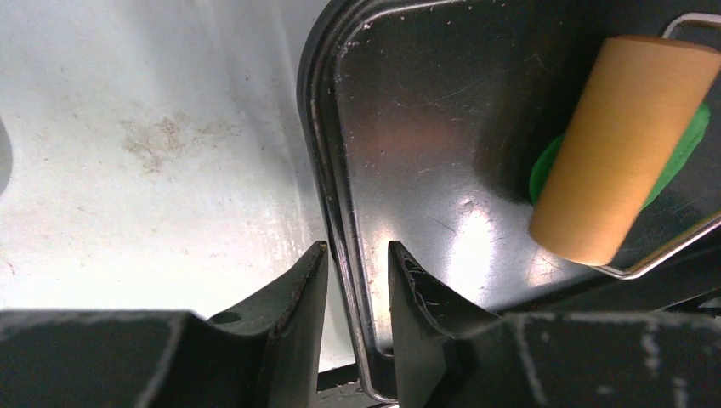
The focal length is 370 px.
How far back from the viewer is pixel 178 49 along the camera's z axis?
11.6 centimetres

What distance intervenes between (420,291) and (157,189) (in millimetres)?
107

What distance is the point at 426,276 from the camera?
0.104 metres

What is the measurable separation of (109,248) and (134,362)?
0.460ft

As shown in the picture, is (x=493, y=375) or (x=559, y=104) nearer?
(x=493, y=375)

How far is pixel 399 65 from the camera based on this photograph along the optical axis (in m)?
0.139

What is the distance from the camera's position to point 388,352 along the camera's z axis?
0.241 metres

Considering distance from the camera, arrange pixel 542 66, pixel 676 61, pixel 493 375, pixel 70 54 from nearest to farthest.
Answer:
1. pixel 493 375
2. pixel 70 54
3. pixel 676 61
4. pixel 542 66

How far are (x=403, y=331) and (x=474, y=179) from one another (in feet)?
0.365

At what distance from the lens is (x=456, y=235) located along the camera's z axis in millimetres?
200

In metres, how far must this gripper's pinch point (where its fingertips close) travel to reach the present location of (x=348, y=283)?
0.044

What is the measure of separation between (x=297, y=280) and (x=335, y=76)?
7.7 centimetres

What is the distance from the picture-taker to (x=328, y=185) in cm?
14.8

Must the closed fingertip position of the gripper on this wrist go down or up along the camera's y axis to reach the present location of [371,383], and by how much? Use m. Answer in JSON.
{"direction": "down", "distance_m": 0.091}

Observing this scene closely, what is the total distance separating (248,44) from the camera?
121mm

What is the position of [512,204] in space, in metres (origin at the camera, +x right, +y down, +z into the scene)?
(0.081, 0.000, 0.199)

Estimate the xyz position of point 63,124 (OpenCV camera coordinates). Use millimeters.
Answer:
(-98, -26, 118)

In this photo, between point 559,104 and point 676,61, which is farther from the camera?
point 559,104

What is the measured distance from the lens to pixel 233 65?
0.123 meters

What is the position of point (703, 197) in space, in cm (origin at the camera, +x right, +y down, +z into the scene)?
(23.7, -0.5, 25.2)

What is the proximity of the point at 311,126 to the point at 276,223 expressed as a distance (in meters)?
0.052

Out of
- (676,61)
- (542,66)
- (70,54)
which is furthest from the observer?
(542,66)

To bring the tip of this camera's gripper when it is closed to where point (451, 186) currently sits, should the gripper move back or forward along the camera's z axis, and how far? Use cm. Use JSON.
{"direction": "forward", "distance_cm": 3.0}

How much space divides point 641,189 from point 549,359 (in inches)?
6.29

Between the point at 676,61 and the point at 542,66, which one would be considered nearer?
the point at 676,61

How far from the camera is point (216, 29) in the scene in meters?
0.116

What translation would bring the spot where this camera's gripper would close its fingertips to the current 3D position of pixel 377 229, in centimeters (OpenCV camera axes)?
(1.0, -0.5, 3.2)
